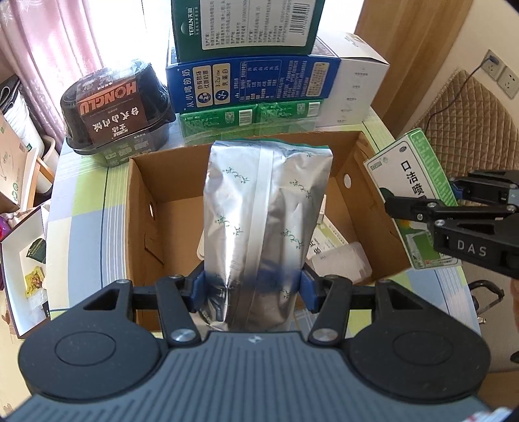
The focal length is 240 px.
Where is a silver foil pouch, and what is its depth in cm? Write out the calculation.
Location: (263, 191)
Endpoints: (204, 229), (309, 243)
Apparent size = sqrt((309 - 204)^2 + (243 - 229)^2) = 106 px
True size ≈ 5.1 cm
Depth = focal length * true size / apparent size = 240 * 5.1 / 106 = 11.5 cm
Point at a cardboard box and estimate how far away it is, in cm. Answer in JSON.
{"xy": [164, 211], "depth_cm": 35.3}
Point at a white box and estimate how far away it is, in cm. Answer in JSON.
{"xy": [363, 68], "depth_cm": 33.0}
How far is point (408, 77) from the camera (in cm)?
57.4
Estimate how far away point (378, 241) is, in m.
0.312
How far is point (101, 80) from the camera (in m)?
0.267
